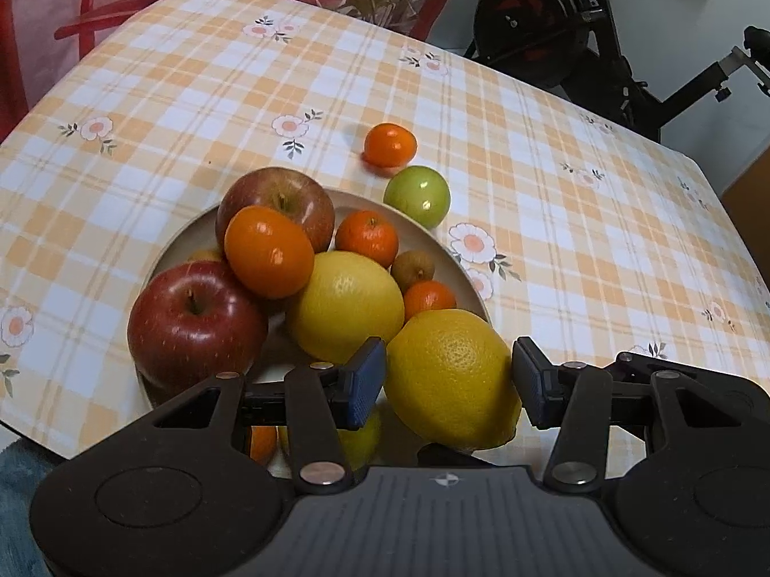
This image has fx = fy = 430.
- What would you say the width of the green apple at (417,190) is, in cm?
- 4.3 cm
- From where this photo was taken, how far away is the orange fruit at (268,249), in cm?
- 16.2 cm
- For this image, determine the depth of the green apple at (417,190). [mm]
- 279 mm
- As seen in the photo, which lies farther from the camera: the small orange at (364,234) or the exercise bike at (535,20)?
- the exercise bike
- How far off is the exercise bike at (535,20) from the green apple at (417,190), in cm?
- 130.0 cm
